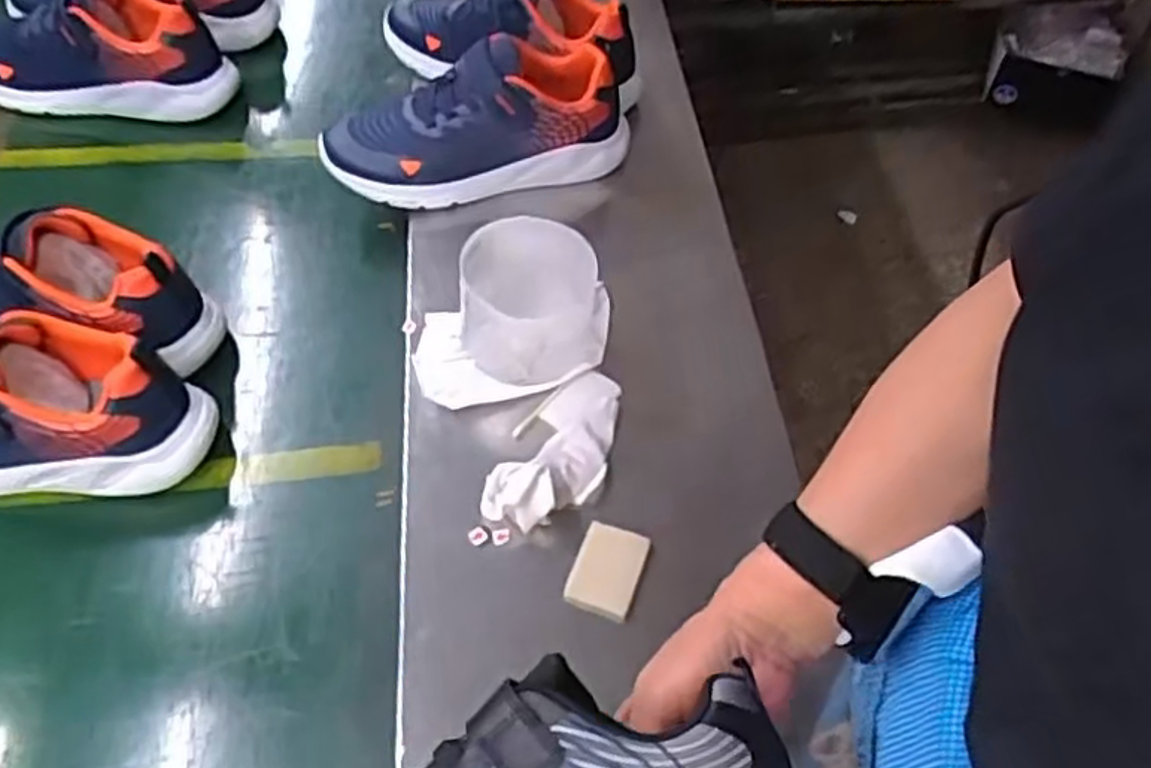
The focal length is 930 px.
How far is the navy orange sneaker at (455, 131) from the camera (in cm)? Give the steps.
Opposite edges: (318, 149), (622, 94)
Actual size across the line of sight ≈ 25.6 cm
Size in pixels = √((622 - 318)² + (149 - 94)²) = 309 px
Distance = focal length × actual size / size in pixels = 930 × 25.6 / 309 = 77.0 cm
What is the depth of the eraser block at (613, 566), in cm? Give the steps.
Opposite edges: (623, 528), (591, 613)
Actual size across the line of sight ≈ 5.7 cm
Size in pixels = √((623 - 591)² + (613 - 528)²) = 91 px
Distance = focal length × actual size / size in pixels = 930 × 5.7 / 91 = 58.3 cm
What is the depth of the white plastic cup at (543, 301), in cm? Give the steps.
Opposite edges: (527, 215), (527, 387)
Actual size across the line of sight ≈ 12.4 cm
Size in pixels = 387 - 215 = 172 px
Distance = focal length × actual size / size in pixels = 930 × 12.4 / 172 = 67.0 cm
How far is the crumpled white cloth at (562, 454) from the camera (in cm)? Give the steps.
Opposite edges: (606, 375), (490, 524)
Actual size across the line of sight ≈ 12.7 cm
Size in pixels = √((606 - 490)² + (524 - 375)²) = 189 px
Distance = focal length × actual size / size in pixels = 930 × 12.7 / 189 = 62.5 cm
